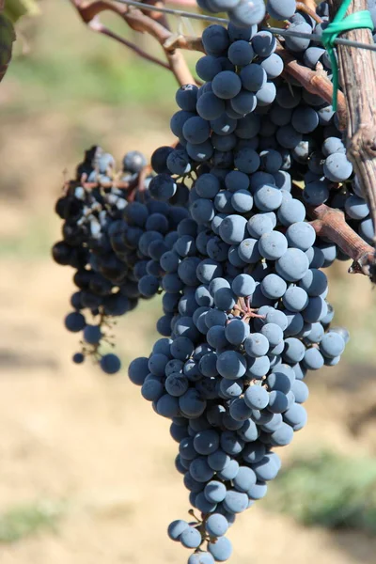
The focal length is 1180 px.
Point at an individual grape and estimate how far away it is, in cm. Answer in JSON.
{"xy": [292, 265], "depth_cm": 46.4}
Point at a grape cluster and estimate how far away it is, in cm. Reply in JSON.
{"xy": [242, 277], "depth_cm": 46.8}
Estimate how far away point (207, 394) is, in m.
0.484
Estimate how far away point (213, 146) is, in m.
0.481
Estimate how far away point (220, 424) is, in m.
0.499
